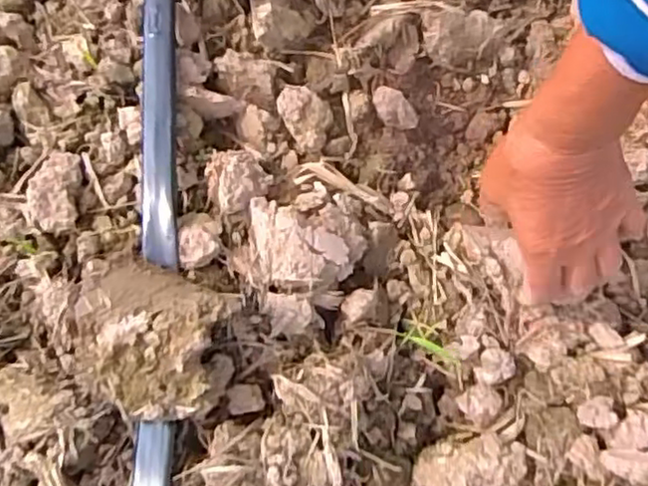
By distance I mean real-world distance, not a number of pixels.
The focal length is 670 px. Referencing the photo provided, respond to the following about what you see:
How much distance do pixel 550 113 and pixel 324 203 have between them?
174 mm

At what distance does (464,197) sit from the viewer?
1.618 feet

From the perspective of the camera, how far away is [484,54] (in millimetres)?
518

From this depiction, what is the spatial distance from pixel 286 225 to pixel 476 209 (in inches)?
5.83

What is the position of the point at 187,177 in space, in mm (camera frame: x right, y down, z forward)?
(-94, -45, 462)

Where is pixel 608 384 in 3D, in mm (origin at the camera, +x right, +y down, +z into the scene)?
(187, 93, 442)

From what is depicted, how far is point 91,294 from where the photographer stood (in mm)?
403

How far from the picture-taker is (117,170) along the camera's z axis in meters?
0.46

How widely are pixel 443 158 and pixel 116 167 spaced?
0.790ft

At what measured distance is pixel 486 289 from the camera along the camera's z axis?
0.46 metres

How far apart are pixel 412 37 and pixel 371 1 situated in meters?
0.05

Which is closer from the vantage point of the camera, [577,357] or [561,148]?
[561,148]

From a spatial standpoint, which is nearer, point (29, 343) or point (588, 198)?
point (588, 198)

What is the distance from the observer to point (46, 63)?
0.48 meters

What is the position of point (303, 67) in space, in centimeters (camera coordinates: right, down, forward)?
(-1.6, -13.1, 50.1)

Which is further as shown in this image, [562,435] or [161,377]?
[562,435]

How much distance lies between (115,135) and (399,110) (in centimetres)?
20.1

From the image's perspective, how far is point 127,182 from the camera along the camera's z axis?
17.91 inches

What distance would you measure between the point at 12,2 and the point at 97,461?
325mm

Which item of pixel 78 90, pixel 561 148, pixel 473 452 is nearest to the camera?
pixel 561 148

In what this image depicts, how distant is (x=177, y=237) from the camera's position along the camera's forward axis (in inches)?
16.98

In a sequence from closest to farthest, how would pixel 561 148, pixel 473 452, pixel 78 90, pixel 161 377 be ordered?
pixel 561 148 → pixel 161 377 → pixel 473 452 → pixel 78 90

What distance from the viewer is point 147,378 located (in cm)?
38.8
